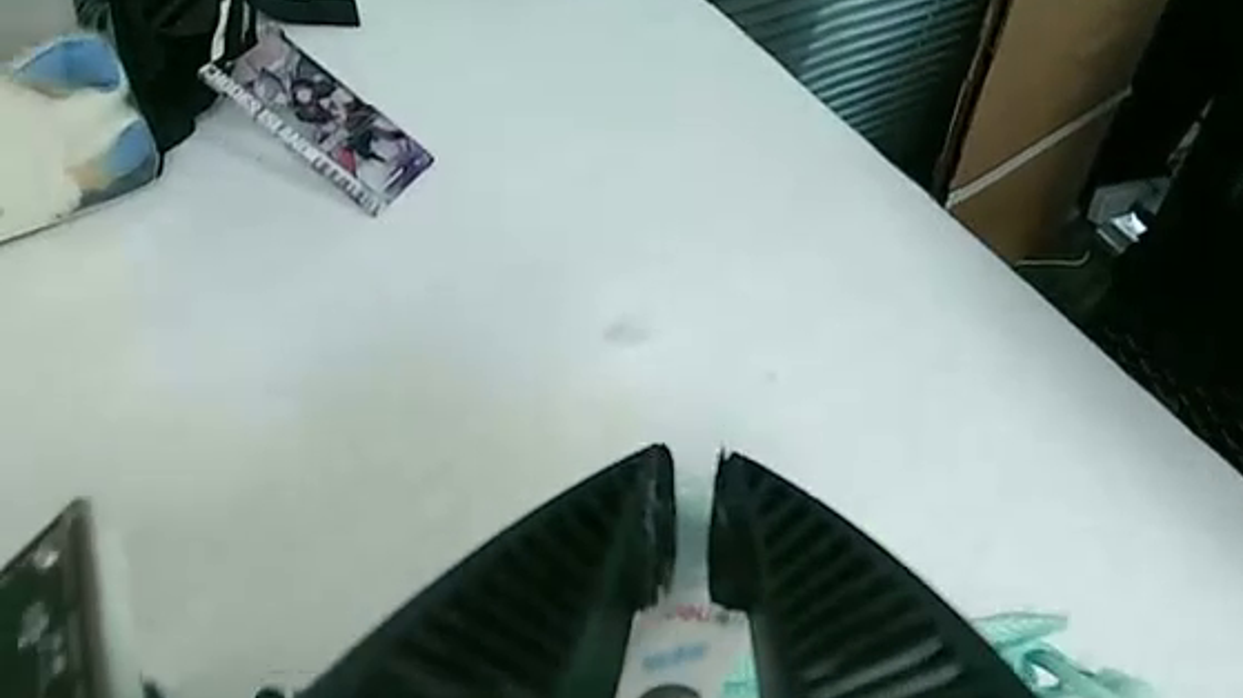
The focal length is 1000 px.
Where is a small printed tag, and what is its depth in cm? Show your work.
Location: (327, 127)
Edges: (242, 55), (403, 188)
Size in the image = √((403 − 242)² + (188 − 55)²) = 209 px
Physical size ≈ 9.4 cm
Distance from the camera = focal length × physical size / size in the image = 1000 × 9.4 / 209 = 45.0 cm
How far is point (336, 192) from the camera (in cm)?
46.9
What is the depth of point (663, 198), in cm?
50.8
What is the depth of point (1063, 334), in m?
0.502
